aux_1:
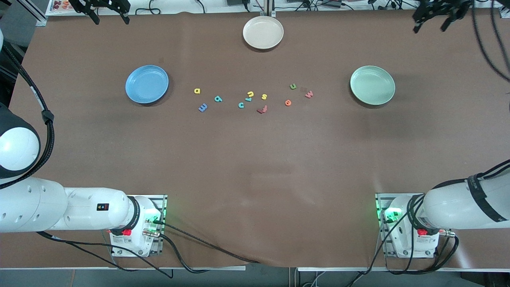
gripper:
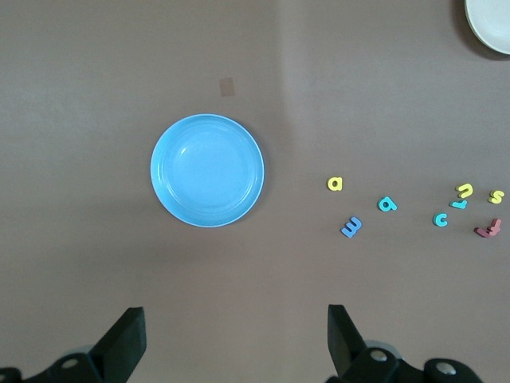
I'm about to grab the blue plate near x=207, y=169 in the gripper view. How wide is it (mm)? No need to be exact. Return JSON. {"estimate_mm": 200}
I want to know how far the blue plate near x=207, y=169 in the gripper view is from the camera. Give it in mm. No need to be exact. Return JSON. {"estimate_mm": 557}
